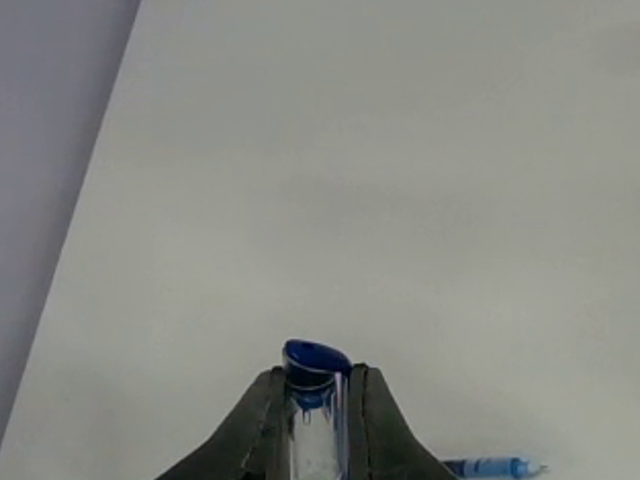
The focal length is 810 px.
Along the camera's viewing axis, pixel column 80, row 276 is seventy-one centimetres out.
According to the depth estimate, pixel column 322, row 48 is fifty-two centimetres from the camera.
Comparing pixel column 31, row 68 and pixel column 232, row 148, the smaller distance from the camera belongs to pixel column 232, row 148.
